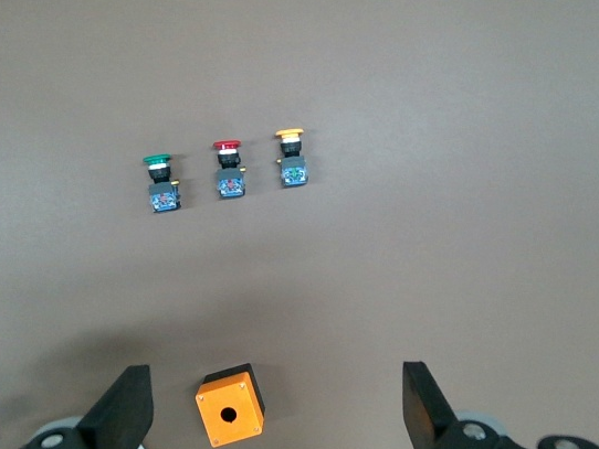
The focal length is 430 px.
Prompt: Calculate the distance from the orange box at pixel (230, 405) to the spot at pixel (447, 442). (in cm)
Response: 53.4 cm.

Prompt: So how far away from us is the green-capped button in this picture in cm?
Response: 58.6 cm.

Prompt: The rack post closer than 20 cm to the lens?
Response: I don't see any rack post in this image.

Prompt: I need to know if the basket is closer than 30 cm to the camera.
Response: No basket in view, so I can't say.

